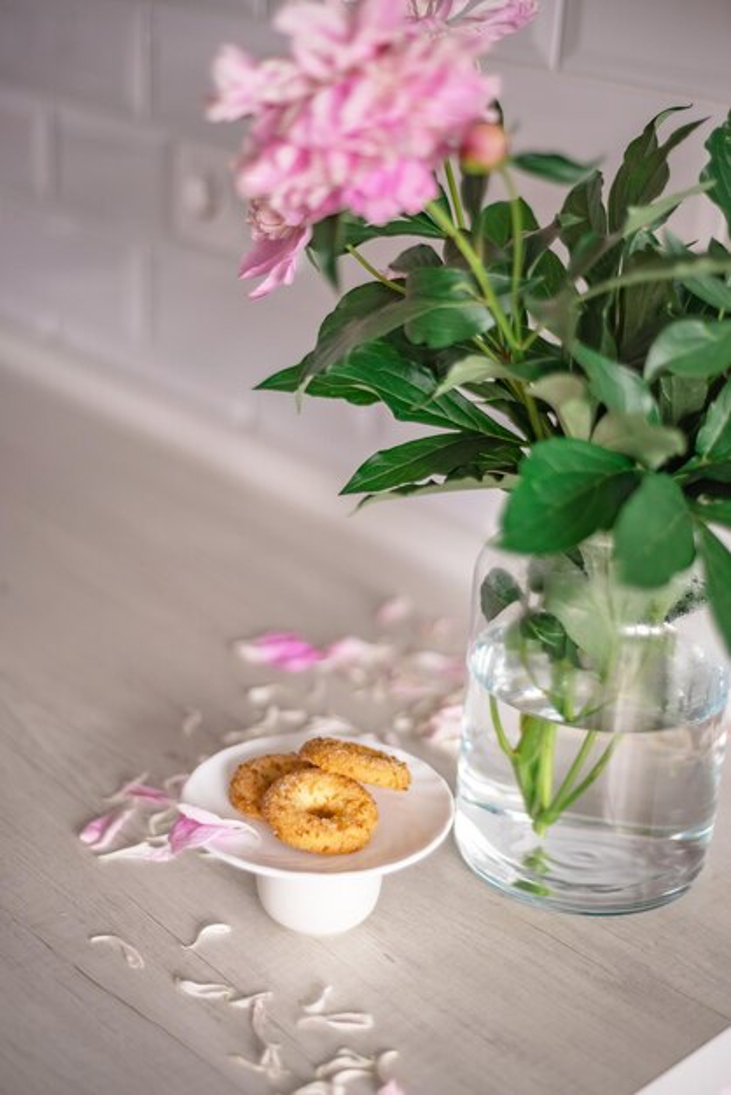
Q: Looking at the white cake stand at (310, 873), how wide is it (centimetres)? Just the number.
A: 12.9
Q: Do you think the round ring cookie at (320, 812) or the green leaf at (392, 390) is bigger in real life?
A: green leaf
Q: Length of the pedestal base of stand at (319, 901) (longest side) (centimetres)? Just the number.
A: 5.7
